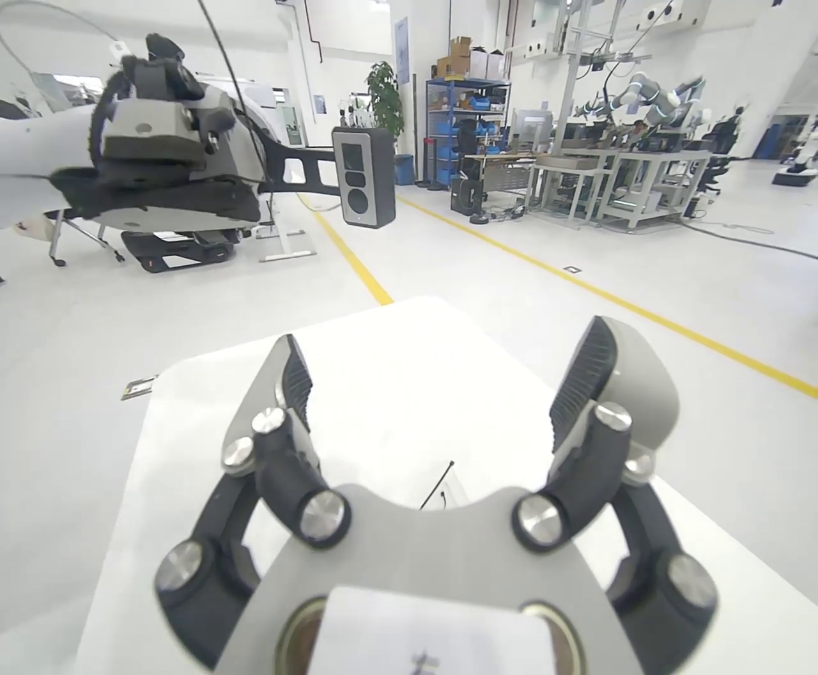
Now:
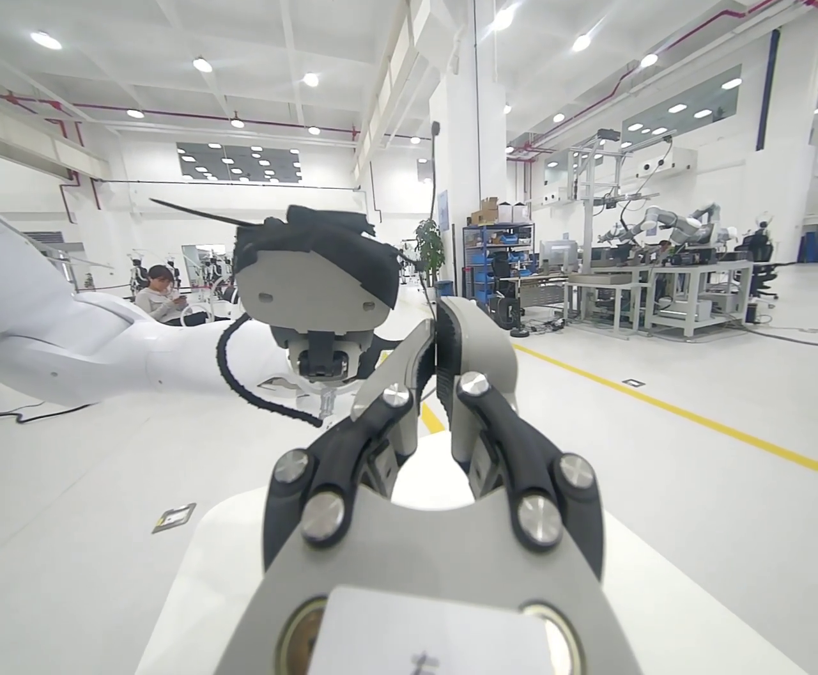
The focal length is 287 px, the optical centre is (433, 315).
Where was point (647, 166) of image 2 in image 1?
[651, 14]
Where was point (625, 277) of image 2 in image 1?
[592, 162]
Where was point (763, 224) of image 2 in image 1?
[739, 109]
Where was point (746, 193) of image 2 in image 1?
[736, 69]
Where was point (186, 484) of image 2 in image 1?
[144, 359]
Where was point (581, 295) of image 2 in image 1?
[546, 181]
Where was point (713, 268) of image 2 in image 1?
[675, 157]
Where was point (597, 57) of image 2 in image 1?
out of view
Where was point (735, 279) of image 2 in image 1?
[691, 171]
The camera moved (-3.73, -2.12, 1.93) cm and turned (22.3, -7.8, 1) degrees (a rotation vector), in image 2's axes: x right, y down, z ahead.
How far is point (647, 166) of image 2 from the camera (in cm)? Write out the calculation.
In image 1: (651, 14)
Lens distortion: small
Corrected for the turn = (651, 14) rotated by (-22.3, 7.8, -1) degrees = (645, 167)
Shift in x = 645 - 647 = -2 px, too small to triangulate
Depth by eye ≈ 481.5 cm
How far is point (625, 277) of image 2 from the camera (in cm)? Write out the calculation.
In image 1: (592, 162)
Lens distortion: small
Corrected for the turn = (592, 162) rotated by (-22.3, 7.8, -1) degrees = (622, 277)
Shift in x = 622 - 625 = -3 px, too small to triangulate
Depth by eye ≈ 350.0 cm
